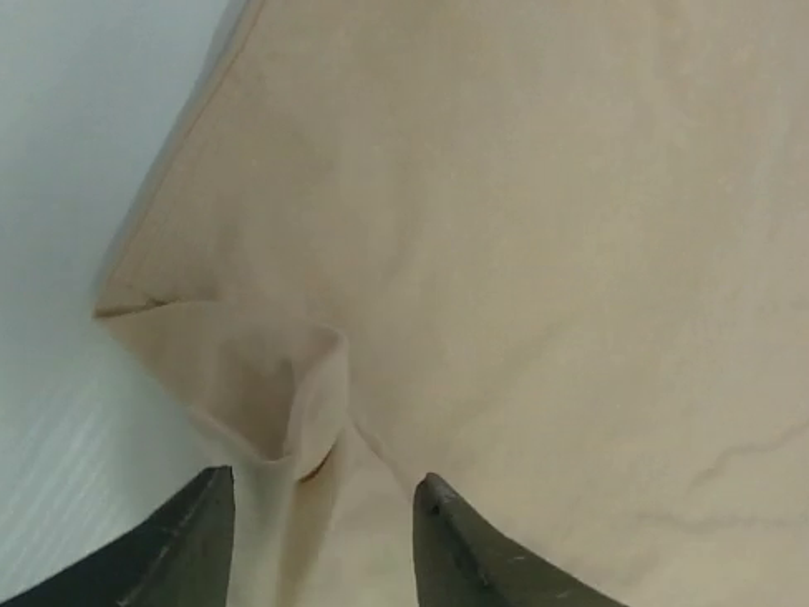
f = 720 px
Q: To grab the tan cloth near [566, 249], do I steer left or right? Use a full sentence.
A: To center on the tan cloth near [566, 249], the arm must translate right.
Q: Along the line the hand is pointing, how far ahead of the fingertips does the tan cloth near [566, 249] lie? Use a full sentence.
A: The along-axis distance from the fingertips to the tan cloth near [566, 249] works out to 0.148 meters.
